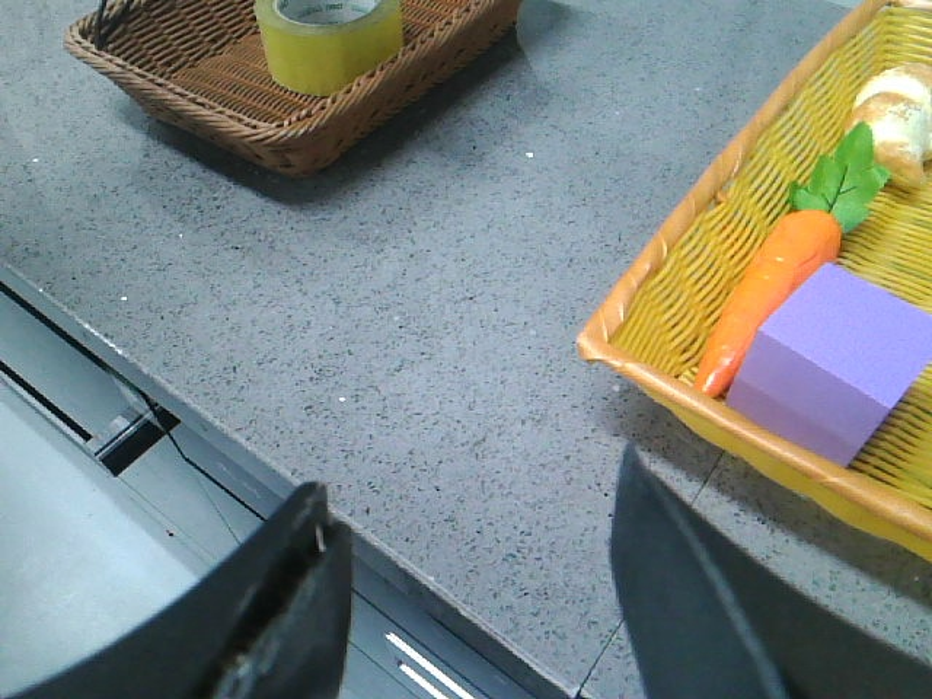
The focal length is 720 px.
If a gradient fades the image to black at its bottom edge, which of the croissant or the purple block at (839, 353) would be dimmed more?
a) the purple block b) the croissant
a) the purple block
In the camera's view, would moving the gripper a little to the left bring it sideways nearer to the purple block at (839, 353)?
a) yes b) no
b) no
